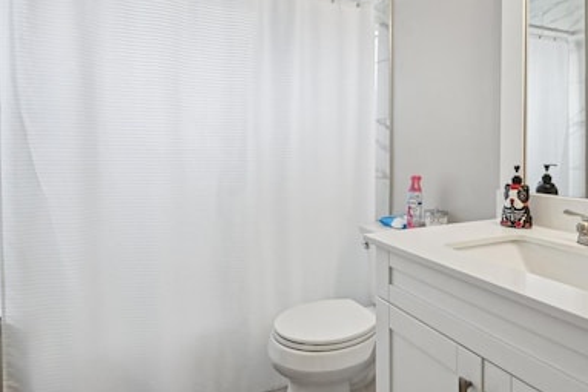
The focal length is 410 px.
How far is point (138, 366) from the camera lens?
1.76m

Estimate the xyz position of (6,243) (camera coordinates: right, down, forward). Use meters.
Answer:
(-0.99, 0.15, 1.51)

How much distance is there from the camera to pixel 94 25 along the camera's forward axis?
1520 mm

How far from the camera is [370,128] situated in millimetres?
2018

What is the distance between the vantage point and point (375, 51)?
2.01m

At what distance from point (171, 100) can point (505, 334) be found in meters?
1.41

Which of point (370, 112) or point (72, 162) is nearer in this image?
point (72, 162)

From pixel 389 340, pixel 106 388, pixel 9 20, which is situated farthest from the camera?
pixel 106 388

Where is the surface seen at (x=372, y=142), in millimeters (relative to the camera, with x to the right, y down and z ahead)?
(399, -279, 2030)

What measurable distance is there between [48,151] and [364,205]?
1.36m

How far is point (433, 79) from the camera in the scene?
5.36ft

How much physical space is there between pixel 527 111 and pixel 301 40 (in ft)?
3.43

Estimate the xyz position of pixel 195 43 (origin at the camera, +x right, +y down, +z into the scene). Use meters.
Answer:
(-0.40, -0.64, 1.67)

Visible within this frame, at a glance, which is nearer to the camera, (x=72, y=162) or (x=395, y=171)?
(x=72, y=162)

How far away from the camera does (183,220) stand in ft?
5.73

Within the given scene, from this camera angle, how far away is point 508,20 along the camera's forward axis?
48.9 inches

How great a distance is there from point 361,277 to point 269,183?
68 cm

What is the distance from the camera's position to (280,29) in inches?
71.4

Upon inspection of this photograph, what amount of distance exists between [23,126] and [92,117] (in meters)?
0.22

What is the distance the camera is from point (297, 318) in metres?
1.70

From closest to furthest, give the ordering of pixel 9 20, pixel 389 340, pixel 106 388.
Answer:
1. pixel 389 340
2. pixel 9 20
3. pixel 106 388

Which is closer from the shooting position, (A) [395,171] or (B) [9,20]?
(B) [9,20]

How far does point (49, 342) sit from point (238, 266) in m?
0.73
